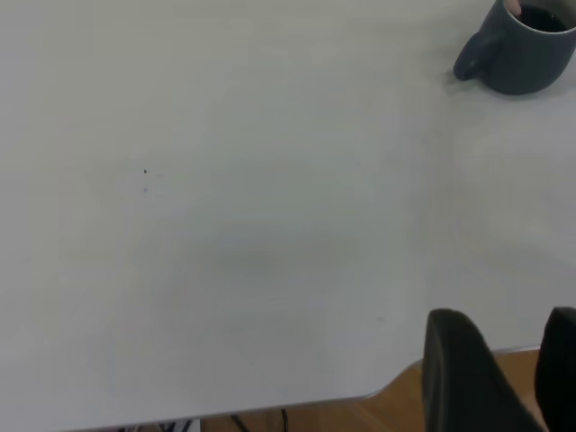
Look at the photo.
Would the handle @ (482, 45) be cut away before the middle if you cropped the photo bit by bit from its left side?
no
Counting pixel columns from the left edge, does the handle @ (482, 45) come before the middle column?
no
